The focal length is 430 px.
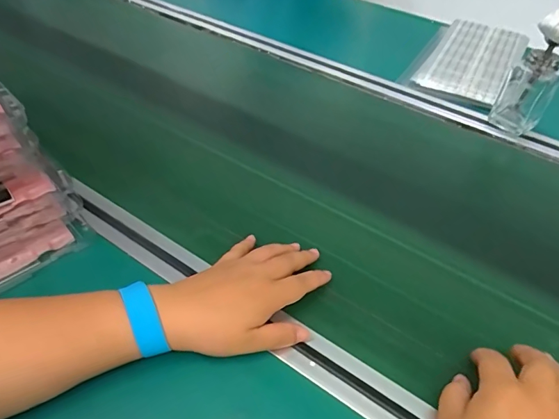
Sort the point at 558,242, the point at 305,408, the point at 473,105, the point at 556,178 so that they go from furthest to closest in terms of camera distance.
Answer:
the point at 473,105, the point at 556,178, the point at 558,242, the point at 305,408

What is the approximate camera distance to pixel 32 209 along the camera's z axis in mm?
403

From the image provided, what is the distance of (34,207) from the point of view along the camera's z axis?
404mm

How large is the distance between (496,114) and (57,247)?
58.9 cm

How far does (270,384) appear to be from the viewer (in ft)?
1.065

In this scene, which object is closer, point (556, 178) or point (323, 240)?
point (323, 240)

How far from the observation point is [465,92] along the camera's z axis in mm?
661

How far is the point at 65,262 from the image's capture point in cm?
41.3

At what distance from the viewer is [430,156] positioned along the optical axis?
605 millimetres

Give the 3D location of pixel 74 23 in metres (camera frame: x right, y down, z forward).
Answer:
(-0.469, -0.416, 1.021)

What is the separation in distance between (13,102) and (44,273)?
15.6 centimetres

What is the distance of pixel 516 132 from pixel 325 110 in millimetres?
266

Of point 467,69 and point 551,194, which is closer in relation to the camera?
point 551,194

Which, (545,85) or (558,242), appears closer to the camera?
(558,242)

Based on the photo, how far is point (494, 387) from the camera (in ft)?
0.901

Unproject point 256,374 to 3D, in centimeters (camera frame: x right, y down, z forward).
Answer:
(-1.9, 13.3, 33.0)

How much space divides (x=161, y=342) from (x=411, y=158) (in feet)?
1.409

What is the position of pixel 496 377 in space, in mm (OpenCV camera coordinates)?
(149, 116, 282)

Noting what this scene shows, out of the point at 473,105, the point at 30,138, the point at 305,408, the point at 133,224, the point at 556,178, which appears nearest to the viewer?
the point at 305,408

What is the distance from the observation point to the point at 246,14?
54.35 inches

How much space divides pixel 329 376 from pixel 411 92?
498 mm

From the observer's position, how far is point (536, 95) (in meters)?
0.581

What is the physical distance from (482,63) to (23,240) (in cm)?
71.3
